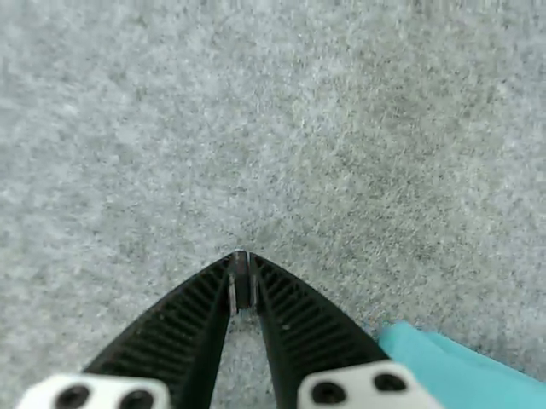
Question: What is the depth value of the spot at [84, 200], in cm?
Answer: About 13 cm.

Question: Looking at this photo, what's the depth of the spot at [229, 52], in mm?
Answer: 135 mm, roughly.

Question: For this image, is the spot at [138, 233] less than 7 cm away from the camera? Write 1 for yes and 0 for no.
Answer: 0

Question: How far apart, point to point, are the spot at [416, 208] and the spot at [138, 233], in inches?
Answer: It's about 4 in.

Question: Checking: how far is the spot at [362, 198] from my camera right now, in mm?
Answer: The spot at [362, 198] sits about 140 mm away.

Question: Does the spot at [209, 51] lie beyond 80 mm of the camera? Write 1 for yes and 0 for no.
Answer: 1

